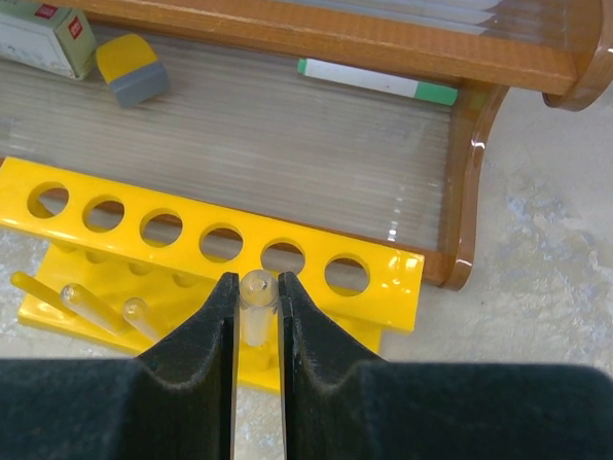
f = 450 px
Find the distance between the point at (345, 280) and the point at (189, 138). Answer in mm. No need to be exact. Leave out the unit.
183
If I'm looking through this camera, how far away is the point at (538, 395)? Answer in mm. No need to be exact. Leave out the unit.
35
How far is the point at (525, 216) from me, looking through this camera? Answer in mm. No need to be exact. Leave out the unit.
342
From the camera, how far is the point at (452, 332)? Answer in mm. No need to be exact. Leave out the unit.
301
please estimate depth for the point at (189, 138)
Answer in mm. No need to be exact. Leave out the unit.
345
